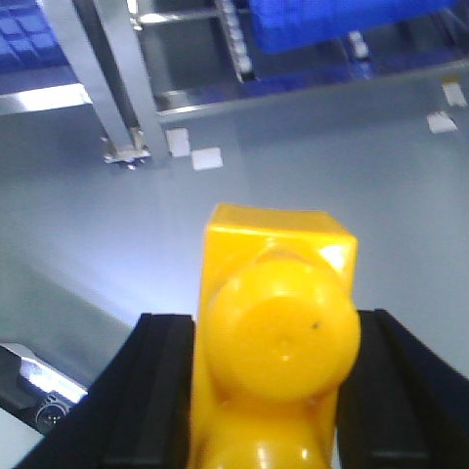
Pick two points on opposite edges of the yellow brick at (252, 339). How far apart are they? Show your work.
Real size ~ 3.3 cm
Edge pixels: (195, 335), (358, 349)
Size in the image = sqrt((358 - 195)**2 + (349 - 335)**2) = 164 px
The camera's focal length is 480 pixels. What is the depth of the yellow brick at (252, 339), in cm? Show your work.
Depth = focal length * real size / size in the image = 480 * 3.3 / 164 = 9.7 cm
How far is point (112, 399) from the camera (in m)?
0.081
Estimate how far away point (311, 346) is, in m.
0.091
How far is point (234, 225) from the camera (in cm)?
10.9
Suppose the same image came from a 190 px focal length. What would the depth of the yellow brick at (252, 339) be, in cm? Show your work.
Depth = focal length * real size / size in the image = 190 * 3.3 / 164 = 3.8 cm
